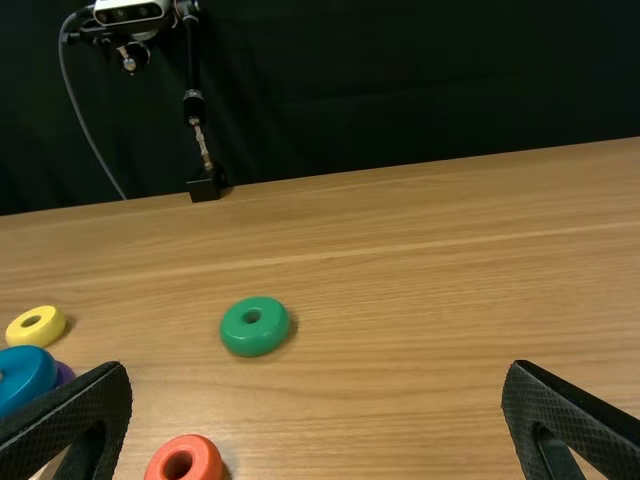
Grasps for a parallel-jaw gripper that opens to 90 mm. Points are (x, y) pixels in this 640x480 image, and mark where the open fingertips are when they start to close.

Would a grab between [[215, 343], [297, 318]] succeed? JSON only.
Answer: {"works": true}

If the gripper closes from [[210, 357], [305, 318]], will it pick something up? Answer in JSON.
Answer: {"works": true}

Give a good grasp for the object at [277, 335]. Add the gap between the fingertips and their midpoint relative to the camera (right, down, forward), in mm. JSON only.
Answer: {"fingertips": [[211, 347], [300, 316]], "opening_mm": 79, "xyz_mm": [-48, 76, 329]}

